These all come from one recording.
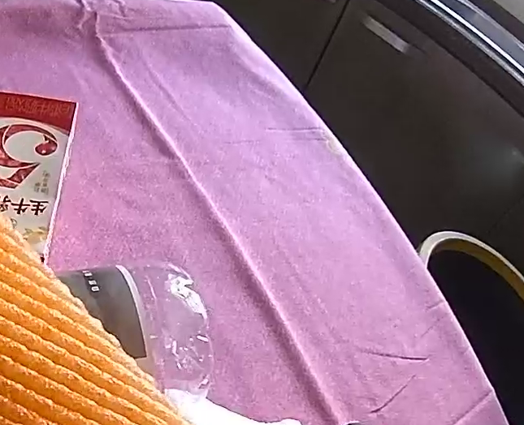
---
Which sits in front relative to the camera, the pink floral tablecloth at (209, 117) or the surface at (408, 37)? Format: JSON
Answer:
{"result": "pink floral tablecloth at (209, 117)"}
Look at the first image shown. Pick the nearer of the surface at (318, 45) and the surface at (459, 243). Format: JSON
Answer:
{"result": "surface at (459, 243)"}
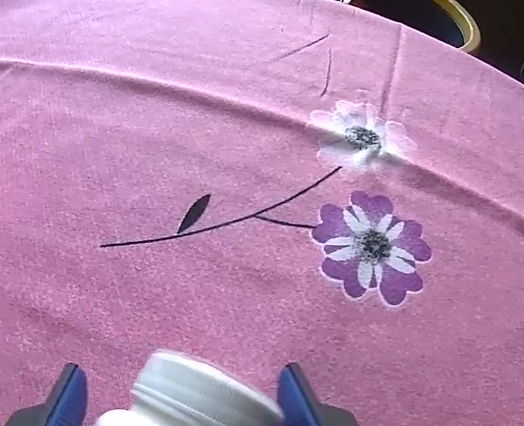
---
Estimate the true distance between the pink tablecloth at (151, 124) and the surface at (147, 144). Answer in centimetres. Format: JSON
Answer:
{"result_cm": 1.3}
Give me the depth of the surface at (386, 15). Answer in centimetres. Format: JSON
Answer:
{"result_cm": 46.3}
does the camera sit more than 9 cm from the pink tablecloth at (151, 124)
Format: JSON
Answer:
{"result": true}
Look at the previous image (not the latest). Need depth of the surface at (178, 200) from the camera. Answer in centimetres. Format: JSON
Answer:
{"result_cm": 28.6}
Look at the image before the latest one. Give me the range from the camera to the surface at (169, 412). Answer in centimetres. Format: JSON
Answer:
{"result_cm": 12.0}
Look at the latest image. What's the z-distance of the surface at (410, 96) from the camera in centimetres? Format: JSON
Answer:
{"result_cm": 20.6}
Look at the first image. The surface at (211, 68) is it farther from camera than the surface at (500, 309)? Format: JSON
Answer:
{"result": false}
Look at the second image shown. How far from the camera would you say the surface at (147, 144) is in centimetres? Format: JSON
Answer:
{"result_cm": 17.5}
